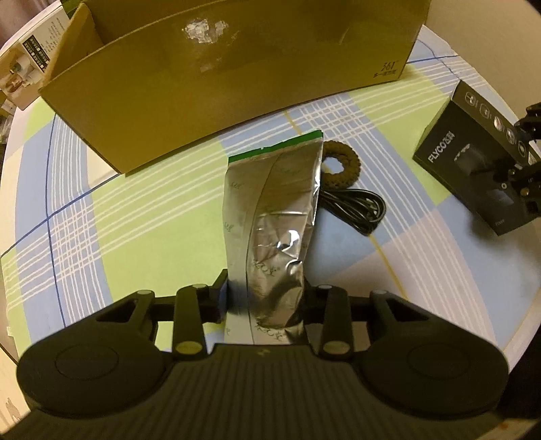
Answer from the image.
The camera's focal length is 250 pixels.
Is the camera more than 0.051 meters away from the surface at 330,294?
yep
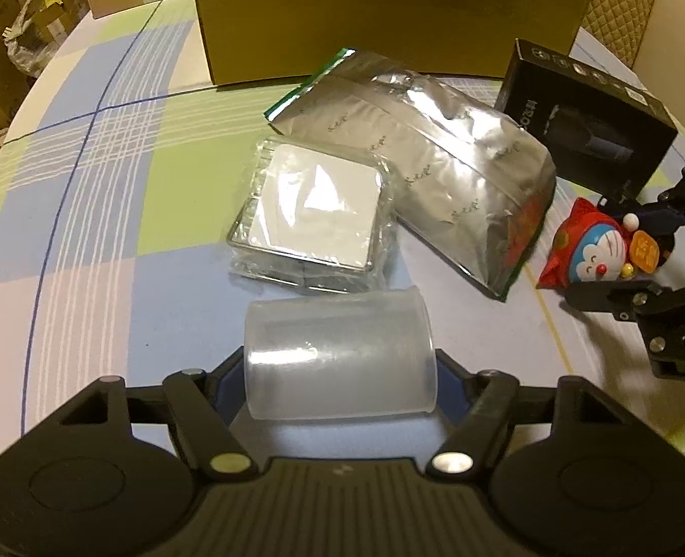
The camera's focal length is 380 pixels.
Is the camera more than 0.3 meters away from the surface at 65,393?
nope
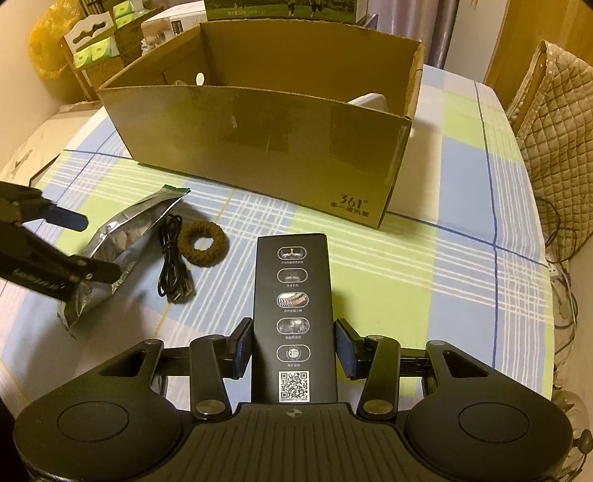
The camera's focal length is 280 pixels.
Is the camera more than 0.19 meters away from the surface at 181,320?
yep
